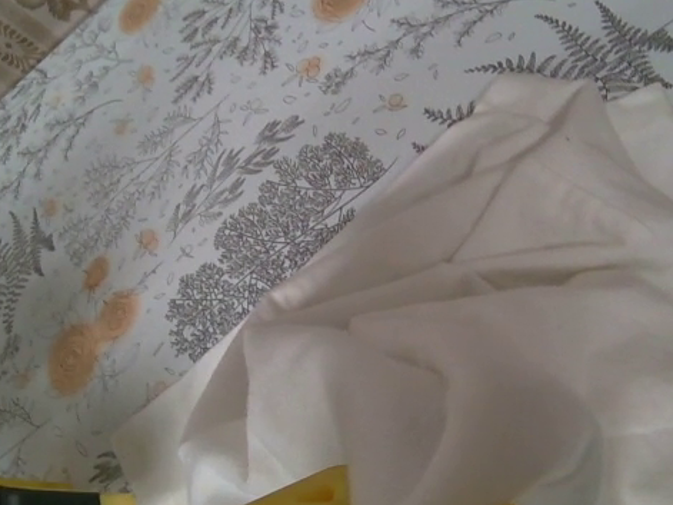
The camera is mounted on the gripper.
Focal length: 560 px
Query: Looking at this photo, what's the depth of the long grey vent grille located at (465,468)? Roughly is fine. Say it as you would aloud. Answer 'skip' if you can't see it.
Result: skip
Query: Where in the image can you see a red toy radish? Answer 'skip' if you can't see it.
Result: skip
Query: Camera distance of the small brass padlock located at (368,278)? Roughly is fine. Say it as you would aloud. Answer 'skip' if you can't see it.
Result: skip
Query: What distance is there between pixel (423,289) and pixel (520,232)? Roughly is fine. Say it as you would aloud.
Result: forty-seven millimetres
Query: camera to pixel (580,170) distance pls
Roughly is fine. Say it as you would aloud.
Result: two hundred twenty-four millimetres
